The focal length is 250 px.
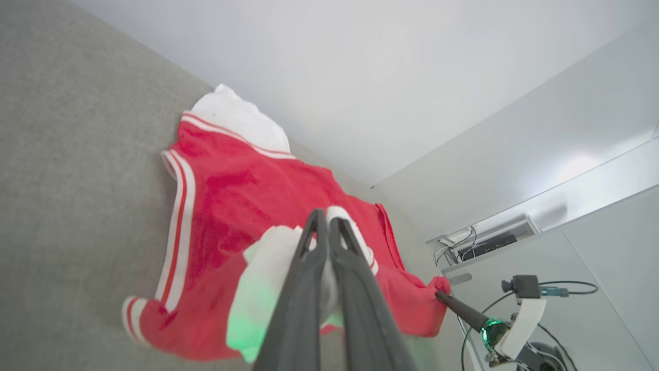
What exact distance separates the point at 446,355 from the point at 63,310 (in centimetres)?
52.3

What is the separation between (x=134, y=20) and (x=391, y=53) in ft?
1.431

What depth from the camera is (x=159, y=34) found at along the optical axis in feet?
1.283

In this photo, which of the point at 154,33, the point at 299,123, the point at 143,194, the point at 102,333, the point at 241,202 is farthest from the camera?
the point at 299,123

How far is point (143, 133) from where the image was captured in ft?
0.736

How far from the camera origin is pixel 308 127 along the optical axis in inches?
24.10

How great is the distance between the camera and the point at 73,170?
17.0cm

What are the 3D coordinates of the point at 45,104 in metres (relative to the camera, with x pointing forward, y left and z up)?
(0.178, 0.208, 0.053)

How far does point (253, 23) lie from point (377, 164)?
520 millimetres

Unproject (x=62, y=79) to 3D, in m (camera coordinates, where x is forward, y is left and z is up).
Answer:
(0.198, 0.216, 0.079)

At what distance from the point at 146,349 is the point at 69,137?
158mm

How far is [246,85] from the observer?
495 mm

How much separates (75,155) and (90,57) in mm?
117

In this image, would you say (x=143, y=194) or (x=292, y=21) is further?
(x=292, y=21)

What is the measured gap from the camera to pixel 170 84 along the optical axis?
28.4 cm

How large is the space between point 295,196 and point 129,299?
0.624 feet

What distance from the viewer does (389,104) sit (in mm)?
608

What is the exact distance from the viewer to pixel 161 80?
27.6 centimetres

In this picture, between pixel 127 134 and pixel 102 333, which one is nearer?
pixel 102 333

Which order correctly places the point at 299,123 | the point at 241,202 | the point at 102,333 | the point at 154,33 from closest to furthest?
the point at 102,333, the point at 241,202, the point at 154,33, the point at 299,123

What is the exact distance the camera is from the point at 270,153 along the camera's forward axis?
0.338 meters

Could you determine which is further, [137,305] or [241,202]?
[241,202]

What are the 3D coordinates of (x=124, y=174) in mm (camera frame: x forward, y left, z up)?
(194, 157, 1)
